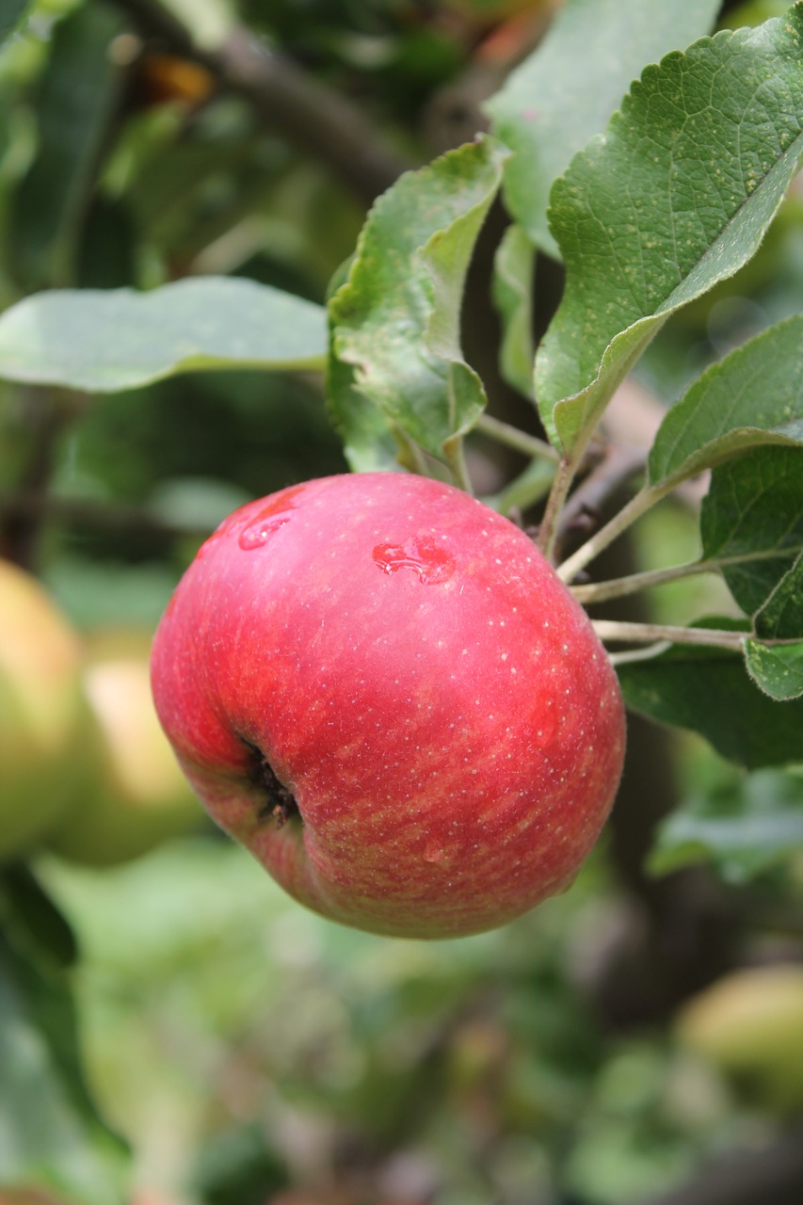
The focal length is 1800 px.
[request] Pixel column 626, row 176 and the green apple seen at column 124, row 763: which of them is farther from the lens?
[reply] The green apple seen at column 124, row 763 is deeper.
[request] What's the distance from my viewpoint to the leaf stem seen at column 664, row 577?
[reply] 27.1 cm from the camera.
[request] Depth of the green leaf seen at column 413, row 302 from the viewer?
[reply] Maybe 28.7 cm.
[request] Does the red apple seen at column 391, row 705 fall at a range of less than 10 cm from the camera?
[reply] no
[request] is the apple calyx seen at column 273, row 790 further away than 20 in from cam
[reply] no
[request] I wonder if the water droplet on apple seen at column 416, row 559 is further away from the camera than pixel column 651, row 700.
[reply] no
